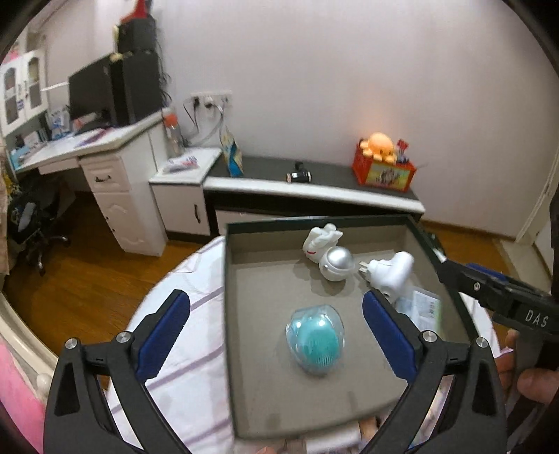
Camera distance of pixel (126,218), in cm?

roughly 92.2 centimeters

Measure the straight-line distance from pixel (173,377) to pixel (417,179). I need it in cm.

roughly 160.0 centimeters

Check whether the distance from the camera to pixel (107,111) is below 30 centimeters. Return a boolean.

false

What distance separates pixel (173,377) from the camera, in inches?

roughly 6.5 inches

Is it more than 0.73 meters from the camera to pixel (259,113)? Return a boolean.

true

